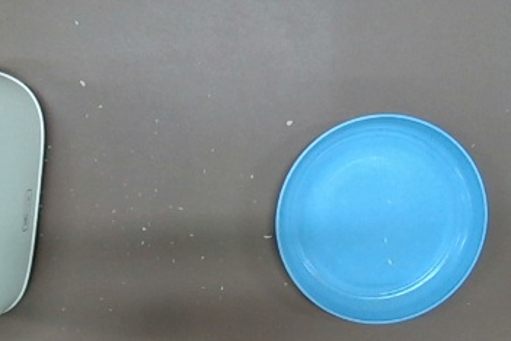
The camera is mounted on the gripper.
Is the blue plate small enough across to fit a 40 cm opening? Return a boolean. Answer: True
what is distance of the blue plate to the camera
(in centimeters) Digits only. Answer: 54.0
